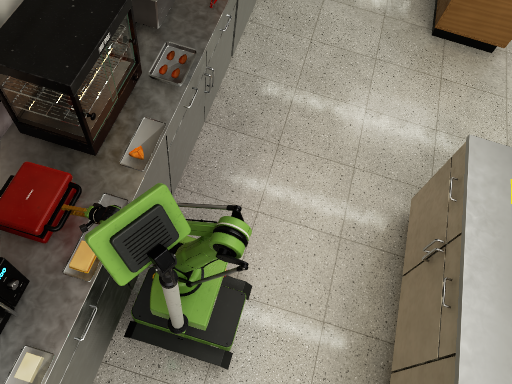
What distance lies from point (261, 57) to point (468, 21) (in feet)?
6.196

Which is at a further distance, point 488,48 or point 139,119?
point 488,48

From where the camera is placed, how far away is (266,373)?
8.478 ft

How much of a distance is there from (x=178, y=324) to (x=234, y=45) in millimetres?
2373

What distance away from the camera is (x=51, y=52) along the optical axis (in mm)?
1722

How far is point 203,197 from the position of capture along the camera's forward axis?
307.3cm

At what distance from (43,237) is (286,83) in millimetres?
2414

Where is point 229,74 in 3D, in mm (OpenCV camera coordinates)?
(-218, -965, 3632)

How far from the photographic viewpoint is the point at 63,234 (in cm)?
190.0

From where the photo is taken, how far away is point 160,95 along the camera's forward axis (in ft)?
7.598

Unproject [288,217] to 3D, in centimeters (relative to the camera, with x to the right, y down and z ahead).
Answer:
(22.7, 17.8, 308.2)

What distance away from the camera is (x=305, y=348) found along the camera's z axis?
2678 millimetres

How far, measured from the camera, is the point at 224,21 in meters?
2.840

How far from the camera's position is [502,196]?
2.283 m

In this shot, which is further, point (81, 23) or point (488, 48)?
point (488, 48)

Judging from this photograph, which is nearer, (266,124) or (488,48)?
(266,124)

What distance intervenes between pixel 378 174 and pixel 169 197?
7.880 feet

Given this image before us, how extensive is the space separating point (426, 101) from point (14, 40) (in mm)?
3149

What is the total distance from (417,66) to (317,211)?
5.935ft

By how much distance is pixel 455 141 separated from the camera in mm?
3595

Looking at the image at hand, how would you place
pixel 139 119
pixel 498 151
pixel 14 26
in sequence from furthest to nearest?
1. pixel 498 151
2. pixel 139 119
3. pixel 14 26

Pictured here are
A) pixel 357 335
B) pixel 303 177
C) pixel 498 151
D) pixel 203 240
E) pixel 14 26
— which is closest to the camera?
pixel 203 240

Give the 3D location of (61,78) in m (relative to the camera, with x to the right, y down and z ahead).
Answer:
(-0.734, -0.429, 1.670)
